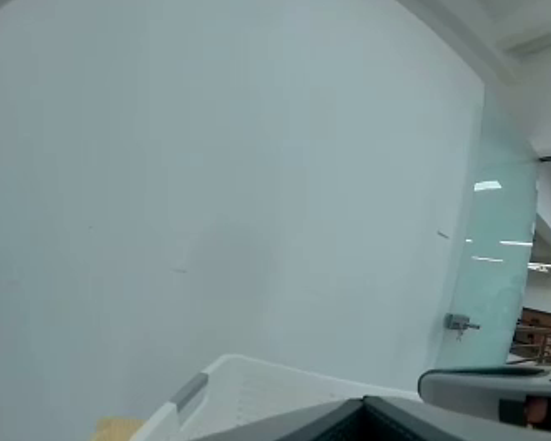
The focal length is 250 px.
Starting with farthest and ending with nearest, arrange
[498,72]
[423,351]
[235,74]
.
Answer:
[498,72] → [423,351] → [235,74]

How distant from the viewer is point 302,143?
37.19 inches

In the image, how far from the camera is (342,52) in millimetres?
1009

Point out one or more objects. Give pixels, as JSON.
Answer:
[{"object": "basket", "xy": [247, 388]}]

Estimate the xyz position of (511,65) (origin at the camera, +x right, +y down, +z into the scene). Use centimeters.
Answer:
(212.4, -174.1, 163.5)

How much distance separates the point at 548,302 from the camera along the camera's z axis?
247.7cm

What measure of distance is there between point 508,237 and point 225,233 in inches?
68.01

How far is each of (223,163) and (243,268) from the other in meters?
0.354

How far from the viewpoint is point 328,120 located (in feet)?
3.202

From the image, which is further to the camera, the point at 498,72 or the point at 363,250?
the point at 498,72

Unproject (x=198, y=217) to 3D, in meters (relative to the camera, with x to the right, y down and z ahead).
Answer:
(-0.247, -0.014, 0.849)

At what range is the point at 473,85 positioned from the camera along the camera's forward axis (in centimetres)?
123.7

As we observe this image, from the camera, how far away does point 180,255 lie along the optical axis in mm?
827

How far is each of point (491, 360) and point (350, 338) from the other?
1.253 metres

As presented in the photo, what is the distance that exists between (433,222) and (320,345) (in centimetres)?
81.9

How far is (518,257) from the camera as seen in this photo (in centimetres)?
120.7

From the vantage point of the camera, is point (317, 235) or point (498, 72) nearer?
point (317, 235)

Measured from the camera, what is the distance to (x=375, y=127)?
1025mm
